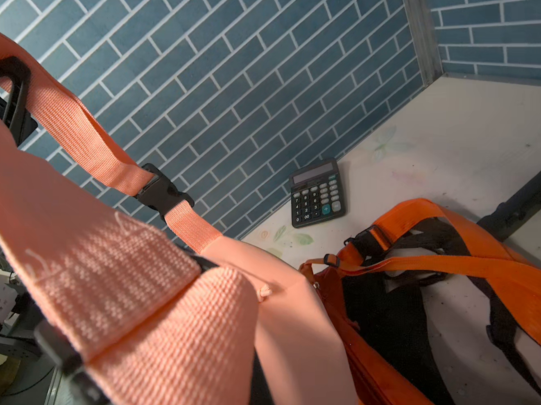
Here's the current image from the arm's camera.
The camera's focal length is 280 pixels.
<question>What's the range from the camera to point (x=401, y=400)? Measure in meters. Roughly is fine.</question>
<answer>About 0.29 m from the camera.</answer>
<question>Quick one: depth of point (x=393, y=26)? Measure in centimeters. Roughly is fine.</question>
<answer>Looks like 69 cm.</answer>
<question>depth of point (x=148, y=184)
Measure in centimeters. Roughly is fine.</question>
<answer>Close to 24 cm.</answer>
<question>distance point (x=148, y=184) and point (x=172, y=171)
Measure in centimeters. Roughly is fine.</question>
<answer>About 40 cm.</answer>
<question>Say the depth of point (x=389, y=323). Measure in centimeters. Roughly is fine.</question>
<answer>Roughly 41 cm.</answer>
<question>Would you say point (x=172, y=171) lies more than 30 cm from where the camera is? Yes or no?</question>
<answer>yes</answer>
